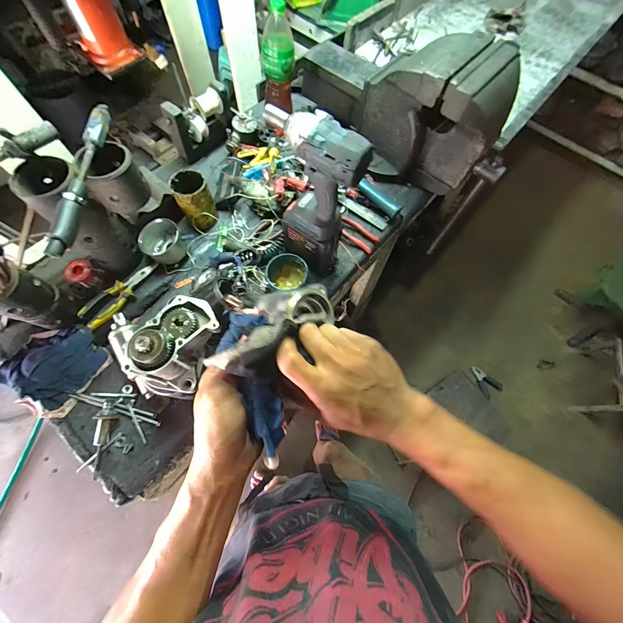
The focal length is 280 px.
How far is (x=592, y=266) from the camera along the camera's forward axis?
1507mm

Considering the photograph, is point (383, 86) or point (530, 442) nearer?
point (383, 86)

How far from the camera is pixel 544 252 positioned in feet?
5.67

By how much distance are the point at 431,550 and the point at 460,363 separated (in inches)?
33.42

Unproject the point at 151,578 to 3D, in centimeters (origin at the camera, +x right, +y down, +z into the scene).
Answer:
(-14.1, 23.5, 24.8)

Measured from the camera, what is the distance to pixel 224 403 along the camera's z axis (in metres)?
0.25

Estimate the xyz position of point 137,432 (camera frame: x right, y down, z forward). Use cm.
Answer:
(-33.1, 23.1, 53.5)

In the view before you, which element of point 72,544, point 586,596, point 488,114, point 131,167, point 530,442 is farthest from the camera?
point 530,442

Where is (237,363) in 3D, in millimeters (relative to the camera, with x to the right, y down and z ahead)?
(-64, 45, 244)

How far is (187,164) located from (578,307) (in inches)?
80.47

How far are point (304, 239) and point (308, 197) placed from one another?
0.284ft

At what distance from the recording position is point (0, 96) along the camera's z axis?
0.56 m

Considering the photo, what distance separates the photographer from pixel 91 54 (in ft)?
2.35

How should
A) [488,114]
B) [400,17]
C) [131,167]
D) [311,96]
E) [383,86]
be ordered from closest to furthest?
[131,167], [488,114], [383,86], [311,96], [400,17]

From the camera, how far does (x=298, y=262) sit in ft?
1.93

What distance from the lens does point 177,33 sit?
3.176 feet

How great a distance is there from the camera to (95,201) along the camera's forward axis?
0.49m

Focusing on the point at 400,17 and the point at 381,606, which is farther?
the point at 400,17

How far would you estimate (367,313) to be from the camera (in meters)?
1.60

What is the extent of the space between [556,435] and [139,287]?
171.3 cm

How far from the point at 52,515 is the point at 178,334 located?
4.814ft

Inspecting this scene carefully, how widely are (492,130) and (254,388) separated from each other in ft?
2.36

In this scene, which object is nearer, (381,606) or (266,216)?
(381,606)
